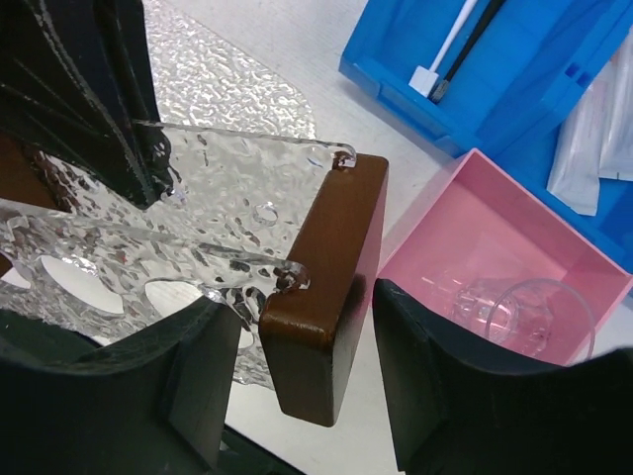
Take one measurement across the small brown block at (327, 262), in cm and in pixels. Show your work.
Physical size ≈ 8.4 cm
Edge pixels: (286, 413), (353, 169)
Size in the image = √((353 − 286)² + (413 − 169)²) = 253 px
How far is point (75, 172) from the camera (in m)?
0.181
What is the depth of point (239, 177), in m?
0.151
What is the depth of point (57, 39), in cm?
11.1
